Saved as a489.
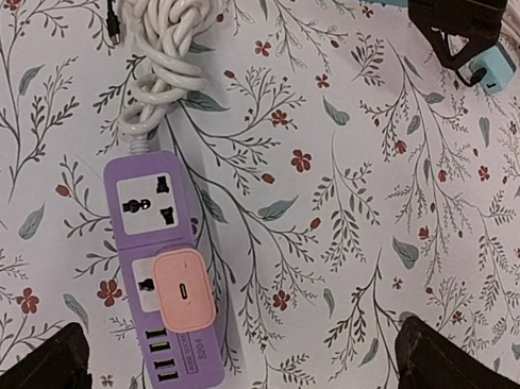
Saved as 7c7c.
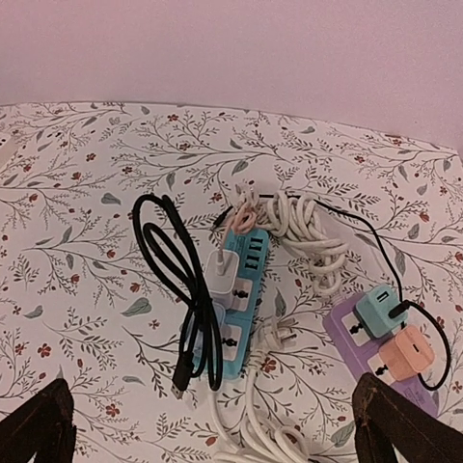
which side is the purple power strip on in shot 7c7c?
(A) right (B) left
A
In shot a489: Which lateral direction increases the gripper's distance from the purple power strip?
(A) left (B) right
B
